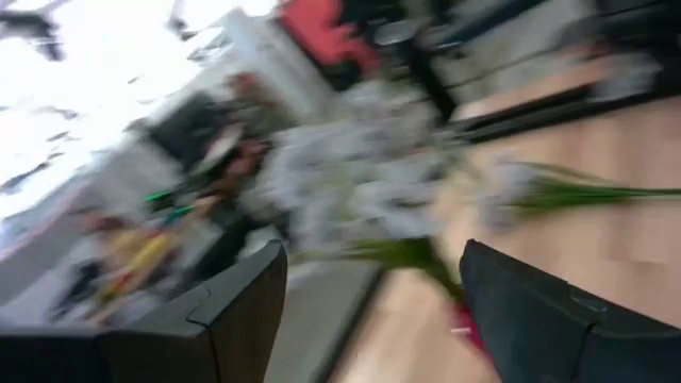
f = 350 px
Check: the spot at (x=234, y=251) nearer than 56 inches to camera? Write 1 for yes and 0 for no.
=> 0
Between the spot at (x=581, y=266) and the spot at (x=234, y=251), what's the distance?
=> Straight line: 95.8 inches.
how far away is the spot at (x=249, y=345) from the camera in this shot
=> Somewhere near 3.0 inches.
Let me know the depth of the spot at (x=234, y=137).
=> Estimated at 121.5 inches.
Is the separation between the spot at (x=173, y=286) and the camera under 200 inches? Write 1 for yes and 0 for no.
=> 1
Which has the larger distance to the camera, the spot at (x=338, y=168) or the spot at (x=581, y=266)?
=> The spot at (x=581, y=266) is the more distant one.
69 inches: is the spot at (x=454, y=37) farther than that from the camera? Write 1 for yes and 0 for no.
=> 0
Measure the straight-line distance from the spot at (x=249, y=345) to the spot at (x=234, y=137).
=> approx 126.2 inches
